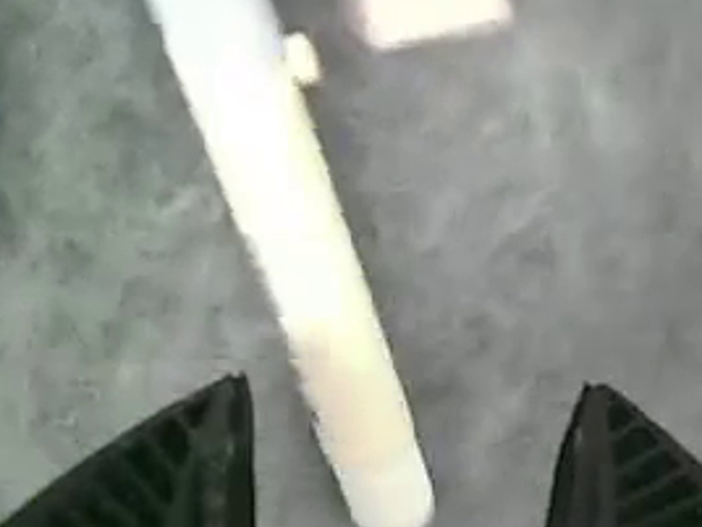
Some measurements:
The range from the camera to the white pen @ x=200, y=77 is 5.3 in.
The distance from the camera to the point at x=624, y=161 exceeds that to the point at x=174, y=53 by 0.8 in.
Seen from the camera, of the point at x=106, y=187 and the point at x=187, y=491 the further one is the point at x=106, y=187.
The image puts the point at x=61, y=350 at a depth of 5.8 in.
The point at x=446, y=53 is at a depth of 5.8 in.
